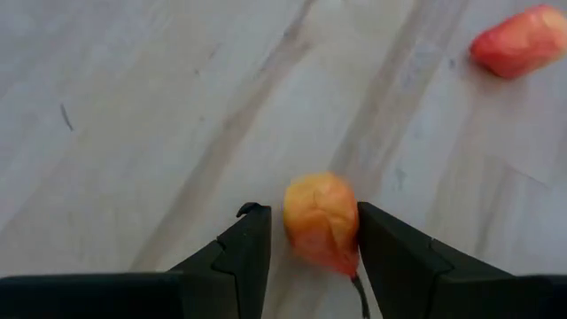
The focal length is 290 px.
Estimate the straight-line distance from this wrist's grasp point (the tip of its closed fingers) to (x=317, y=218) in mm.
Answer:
15

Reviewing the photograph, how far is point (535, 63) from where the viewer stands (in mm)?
126

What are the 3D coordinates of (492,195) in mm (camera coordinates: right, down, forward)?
(93, 15, 128)

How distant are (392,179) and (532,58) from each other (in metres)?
0.08

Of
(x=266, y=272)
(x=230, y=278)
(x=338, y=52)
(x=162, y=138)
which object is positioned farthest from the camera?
(x=338, y=52)

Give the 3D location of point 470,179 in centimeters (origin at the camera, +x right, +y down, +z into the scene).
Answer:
(8.4, 0.8, 12.9)

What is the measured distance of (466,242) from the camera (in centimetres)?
12.1

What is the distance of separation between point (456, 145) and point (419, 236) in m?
0.08

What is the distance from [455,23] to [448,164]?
0.259ft

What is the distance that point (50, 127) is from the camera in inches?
4.43

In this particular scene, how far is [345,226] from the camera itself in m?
0.10

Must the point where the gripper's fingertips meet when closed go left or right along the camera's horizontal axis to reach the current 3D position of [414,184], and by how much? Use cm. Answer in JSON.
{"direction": "right", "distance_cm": 4.6}

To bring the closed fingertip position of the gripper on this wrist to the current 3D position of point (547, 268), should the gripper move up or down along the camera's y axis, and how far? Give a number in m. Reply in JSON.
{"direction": "down", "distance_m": 0.027}

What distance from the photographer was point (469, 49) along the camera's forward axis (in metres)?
0.14

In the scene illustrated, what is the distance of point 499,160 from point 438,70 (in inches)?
2.03

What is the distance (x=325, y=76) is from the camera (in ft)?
0.44

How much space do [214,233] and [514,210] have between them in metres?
0.13

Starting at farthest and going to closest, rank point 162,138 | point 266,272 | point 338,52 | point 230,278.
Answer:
point 338,52 > point 162,138 > point 266,272 > point 230,278

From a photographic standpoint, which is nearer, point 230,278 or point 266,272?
point 230,278

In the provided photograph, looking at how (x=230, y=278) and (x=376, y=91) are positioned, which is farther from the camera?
(x=376, y=91)

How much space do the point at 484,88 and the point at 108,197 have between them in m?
0.18

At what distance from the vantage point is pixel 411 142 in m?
0.13

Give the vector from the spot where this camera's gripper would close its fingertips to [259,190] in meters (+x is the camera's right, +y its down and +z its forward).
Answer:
(-0.021, -0.008, 0.007)

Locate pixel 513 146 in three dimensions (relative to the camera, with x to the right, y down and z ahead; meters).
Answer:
(0.109, -0.008, 0.136)

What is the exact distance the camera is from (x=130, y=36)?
126 mm

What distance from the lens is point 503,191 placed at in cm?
13.0

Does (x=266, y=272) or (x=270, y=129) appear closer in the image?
(x=266, y=272)
